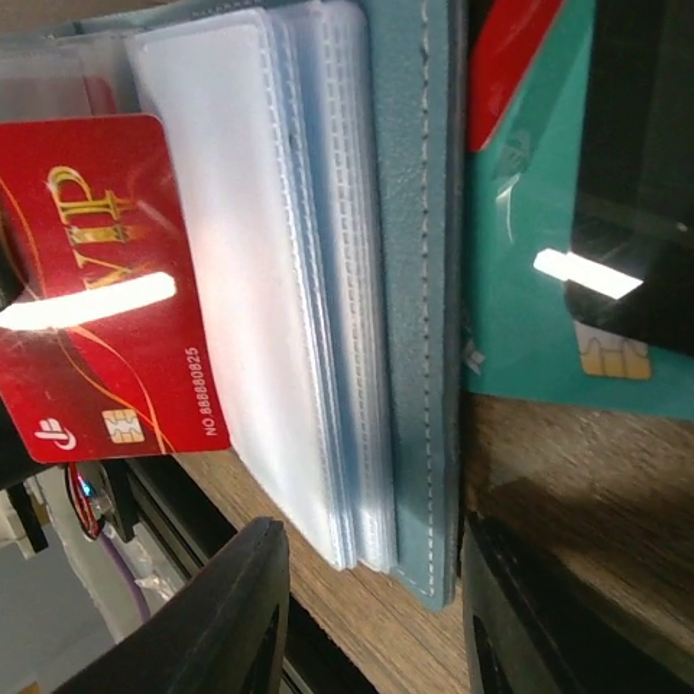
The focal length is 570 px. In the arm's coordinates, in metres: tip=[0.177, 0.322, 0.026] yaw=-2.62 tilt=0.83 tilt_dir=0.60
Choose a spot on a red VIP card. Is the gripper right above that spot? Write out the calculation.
Red VIP card: pixel (99, 362)
Spot straight below the gripper: (401, 532)
Offset right in the picture ≈ -0.078 m
Offset up in the picture ≈ 0.010 m
Picture right, in the arm's axes = (cos(yaw), sin(yaw)) = (cos(-2.62), sin(-2.62)) = (-0.867, -0.498)
Picture up, in the arm's axes = (-sin(yaw), cos(yaw)) = (0.498, -0.867)
Move = offset right × picture right + offset up × picture up = -0.078 × (-0.867, -0.498) + 0.010 × (0.498, -0.867) = (0.073, 0.030) m
New position = tip + move = (0.177, 0.322) + (0.073, 0.030) = (0.250, 0.352) m
Distance to move = √(0.073² + 0.030²) = 0.079 m
Lined up (within 0.02 m)? 0.079 ≥ 0.02, so no
